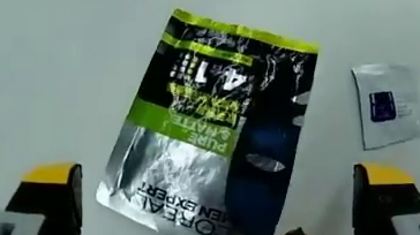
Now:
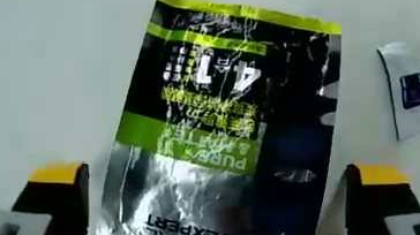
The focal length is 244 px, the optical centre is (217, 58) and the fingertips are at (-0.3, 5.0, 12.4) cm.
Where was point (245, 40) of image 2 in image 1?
[237, 53]
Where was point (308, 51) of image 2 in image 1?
[295, 65]
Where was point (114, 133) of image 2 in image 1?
[125, 115]
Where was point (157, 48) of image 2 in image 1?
[167, 53]
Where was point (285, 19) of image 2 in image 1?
[272, 38]
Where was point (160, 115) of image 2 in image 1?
[164, 104]
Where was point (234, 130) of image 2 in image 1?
[220, 120]
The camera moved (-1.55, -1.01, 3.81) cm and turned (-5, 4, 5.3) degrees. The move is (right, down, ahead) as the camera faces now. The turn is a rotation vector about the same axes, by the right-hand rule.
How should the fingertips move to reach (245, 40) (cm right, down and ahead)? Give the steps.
Same point in image 1: (237, 53)
Lens distortion: small
With the camera's turn undone = (237, 53) rotated by (5, -4, -5.3) degrees = (218, 31)
Disparity in x = 218 - 245 = -27 px
Pixels from centre = 218 - 217 = 1 px
Depth = (focal length * move right - pixels from centre * move ahead) / disparity = (244 * (-1.55) - 1 * 3.81) / (-27) = (-378.2 - 3.81) / (-27) = -382.01 / (-27) = 14.1 cm
Right of the camera = (x - centre x) * depth / focal length = (245 - 217) * 14.1 / 244 = 1.6 cm
Down from the camera = (y - centre y) * depth / focal length = (40 - 58) * 14.1 / 244 = -1.0 cm
From the fingertips = (right, down, depth) - fingertips = (1.6, -1.0, 14.1) - (-0.3, 5.0, 12.4) = (1.9, -6.0, 1.7) cm
If I closed now, would that point be between the fingertips? no
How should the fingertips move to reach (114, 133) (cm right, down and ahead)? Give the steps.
Same point in image 1: (125, 115)
Lens distortion: large, but it has little effect on this depth
With the camera's turn undone = (125, 115) rotated by (5, -4, -5.3) degrees = (112, 103)
Disparity in y = 103 - 133 = -30 px
Pixels from centre = 103 - 58 = 45 px
Depth = (focal length * move down - pixels from centre * move ahead) / disparity = (244 * (-1.01) - 45 * 3.81) / (-30) = (-246.44 - 171.45) / (-30) = -417.89 / (-30) = 13.9 cm
Right of the camera: about -6.4 cm
Down from the camera: about 4.7 cm
From the fingertips = (right, down, depth) - fingertips = (-6.4, 4.7, 13.9) - (-0.3, 5.0, 12.4) = (-6.1, -0.3, 1.5) cm
If I closed now, would that point be between the fingertips? no
